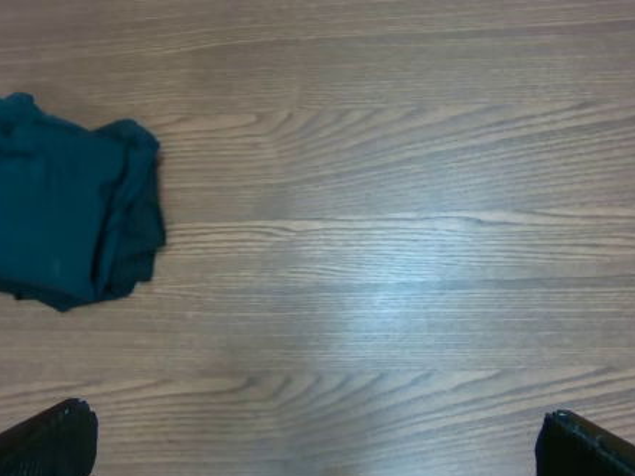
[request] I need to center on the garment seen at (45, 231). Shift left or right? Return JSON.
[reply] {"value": "left"}
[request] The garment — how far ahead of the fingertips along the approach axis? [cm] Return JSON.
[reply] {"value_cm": 32.1}
